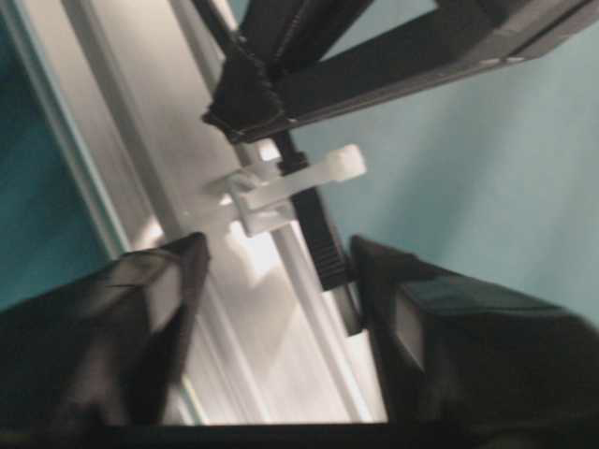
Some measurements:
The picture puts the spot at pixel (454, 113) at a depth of 247 millimetres.
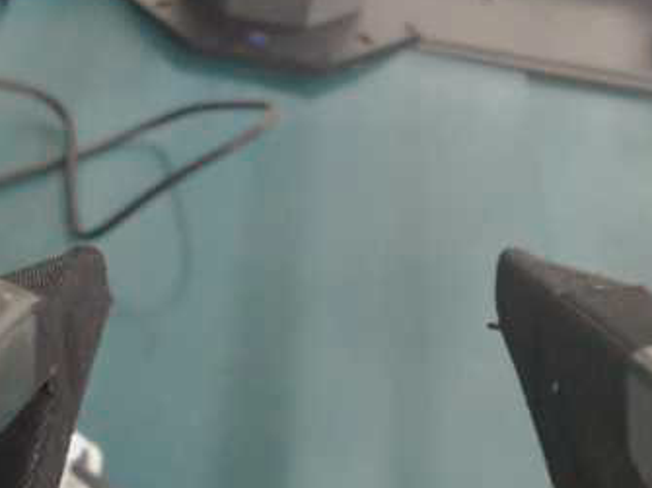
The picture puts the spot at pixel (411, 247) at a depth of 660 millimetres.
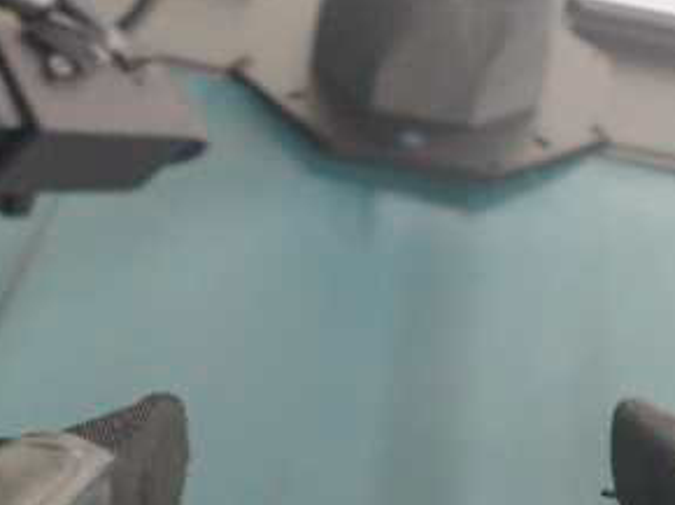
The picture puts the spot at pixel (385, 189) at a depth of 744 millimetres.
